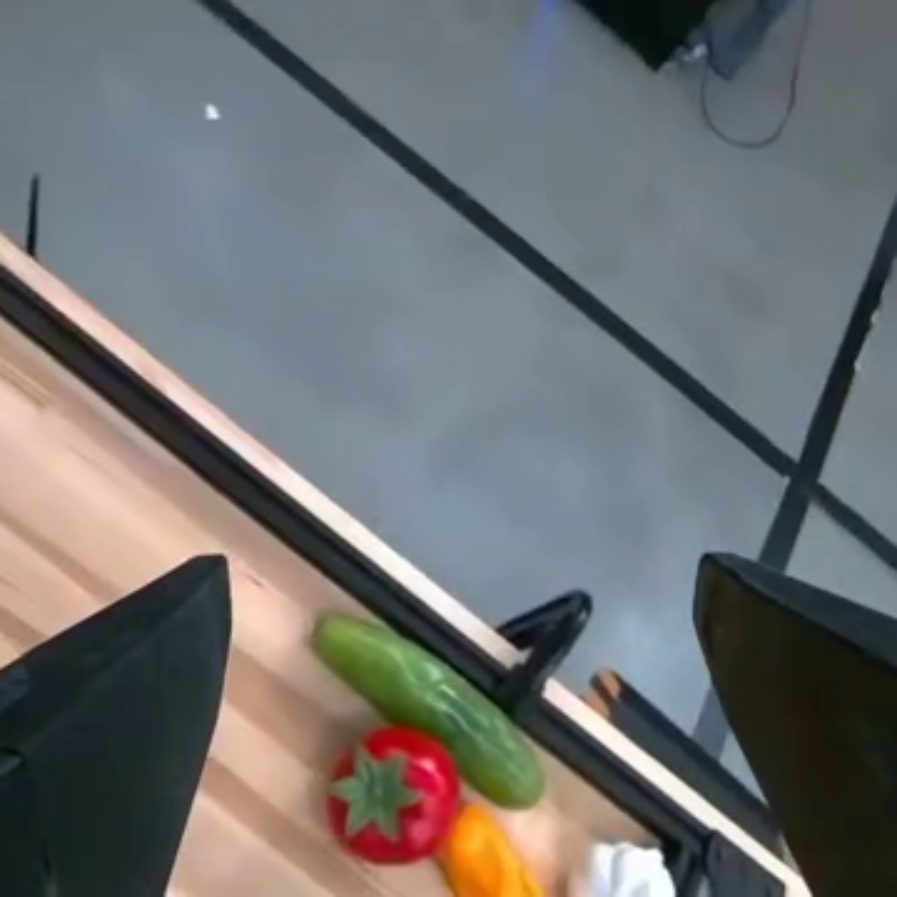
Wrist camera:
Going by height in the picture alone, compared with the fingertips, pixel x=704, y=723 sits lower.
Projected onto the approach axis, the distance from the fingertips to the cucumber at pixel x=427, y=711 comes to 11 in.
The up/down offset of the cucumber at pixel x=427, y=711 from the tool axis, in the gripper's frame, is 10 in down.
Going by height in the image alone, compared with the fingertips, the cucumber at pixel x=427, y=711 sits lower.
